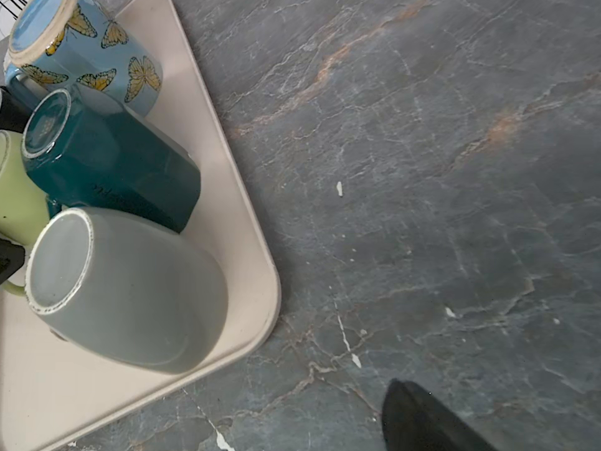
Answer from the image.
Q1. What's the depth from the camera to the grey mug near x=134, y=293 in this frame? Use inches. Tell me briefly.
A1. The grey mug near x=134, y=293 sits 7.9 inches from the camera.

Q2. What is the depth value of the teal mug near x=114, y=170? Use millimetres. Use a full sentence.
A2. The distance from the camera to the teal mug near x=114, y=170 is 230 millimetres.

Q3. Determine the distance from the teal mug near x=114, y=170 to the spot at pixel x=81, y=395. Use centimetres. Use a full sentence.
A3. A string stretched from the teal mug near x=114, y=170 to the spot at pixel x=81, y=395 would measure 16.1 centimetres.

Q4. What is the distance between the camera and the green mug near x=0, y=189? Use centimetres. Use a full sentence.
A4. The camera sees the green mug near x=0, y=189 at a depth of 24.2 centimetres.

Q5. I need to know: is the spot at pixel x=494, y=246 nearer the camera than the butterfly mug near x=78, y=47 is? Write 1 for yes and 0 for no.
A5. 1

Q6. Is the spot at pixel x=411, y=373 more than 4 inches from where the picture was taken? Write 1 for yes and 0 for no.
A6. 1

